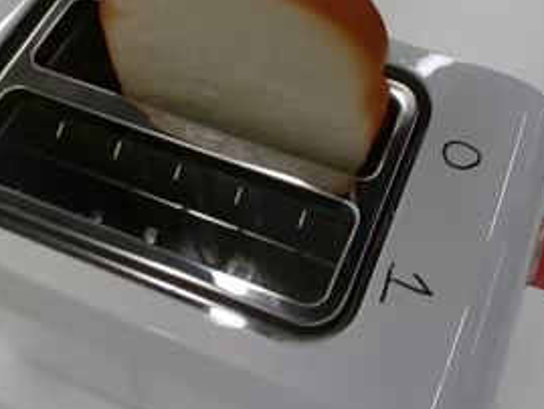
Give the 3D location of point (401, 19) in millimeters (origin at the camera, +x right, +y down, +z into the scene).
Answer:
(112, -160, 531)

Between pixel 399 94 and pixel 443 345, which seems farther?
pixel 399 94

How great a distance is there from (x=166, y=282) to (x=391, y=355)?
7.2cm

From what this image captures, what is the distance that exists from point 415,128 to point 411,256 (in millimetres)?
49

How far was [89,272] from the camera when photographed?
0.20 m

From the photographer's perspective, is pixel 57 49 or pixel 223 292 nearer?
pixel 223 292

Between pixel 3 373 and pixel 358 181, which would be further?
pixel 3 373

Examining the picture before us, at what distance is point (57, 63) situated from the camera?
242 millimetres

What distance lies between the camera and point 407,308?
188 mm

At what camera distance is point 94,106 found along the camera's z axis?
0.23 metres

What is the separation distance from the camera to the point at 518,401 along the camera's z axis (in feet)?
1.28

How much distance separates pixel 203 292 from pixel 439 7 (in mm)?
429

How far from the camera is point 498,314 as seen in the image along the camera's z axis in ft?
0.61

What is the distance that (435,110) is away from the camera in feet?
0.72

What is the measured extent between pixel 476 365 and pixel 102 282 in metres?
0.12

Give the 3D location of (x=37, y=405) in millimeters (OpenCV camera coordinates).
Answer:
(-151, 130, 402)

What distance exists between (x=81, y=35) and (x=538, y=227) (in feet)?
0.62

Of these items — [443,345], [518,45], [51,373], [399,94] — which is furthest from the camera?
[518,45]

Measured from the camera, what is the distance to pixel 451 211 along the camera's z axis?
0.20m

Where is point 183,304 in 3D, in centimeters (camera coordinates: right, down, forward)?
(-2.8, 3.1, 19.1)

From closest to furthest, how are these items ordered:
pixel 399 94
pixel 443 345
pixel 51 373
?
pixel 443 345, pixel 399 94, pixel 51 373

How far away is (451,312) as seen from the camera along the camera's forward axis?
18.6 centimetres
